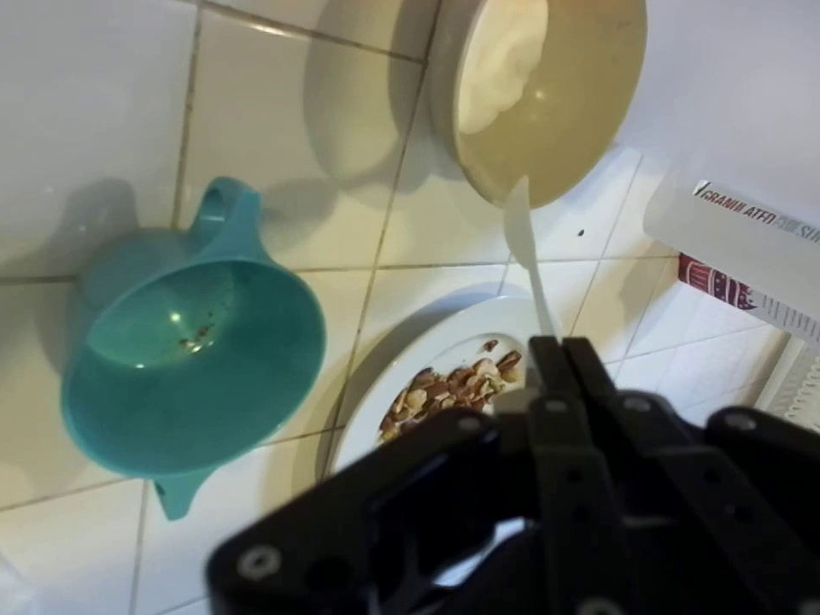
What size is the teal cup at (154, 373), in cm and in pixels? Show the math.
Real size: about 8.9 cm
Edges: (78, 445), (274, 262)
Size in pixels = sqrt((274 - 78)^2 + (445 - 262)^2) = 268 px
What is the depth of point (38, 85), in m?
0.212
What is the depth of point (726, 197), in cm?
33.1
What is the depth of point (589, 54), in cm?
32.0
